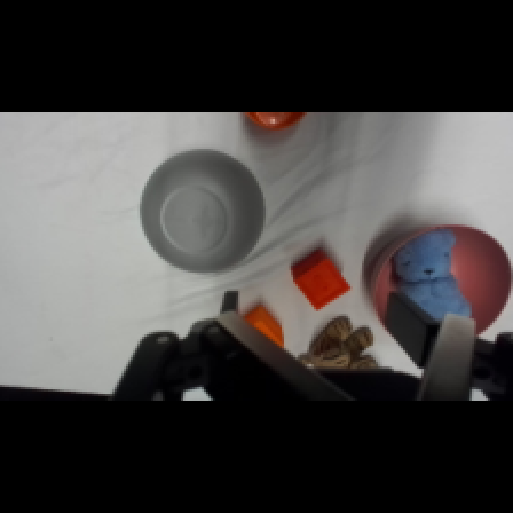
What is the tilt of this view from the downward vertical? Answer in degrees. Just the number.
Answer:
14
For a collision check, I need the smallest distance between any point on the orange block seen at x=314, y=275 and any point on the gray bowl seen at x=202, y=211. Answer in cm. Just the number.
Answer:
6.7
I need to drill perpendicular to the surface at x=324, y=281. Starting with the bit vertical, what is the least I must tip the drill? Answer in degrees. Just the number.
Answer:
2
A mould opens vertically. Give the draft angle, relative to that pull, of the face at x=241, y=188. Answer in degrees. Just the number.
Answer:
37
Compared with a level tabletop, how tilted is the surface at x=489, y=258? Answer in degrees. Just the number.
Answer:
67
